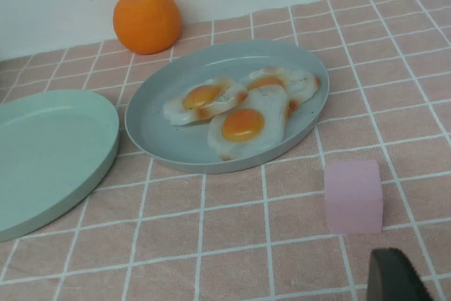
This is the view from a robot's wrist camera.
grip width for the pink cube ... 0.040 m.
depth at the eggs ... 0.412 m.
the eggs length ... 0.092 m.
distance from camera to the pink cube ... 0.302 m.
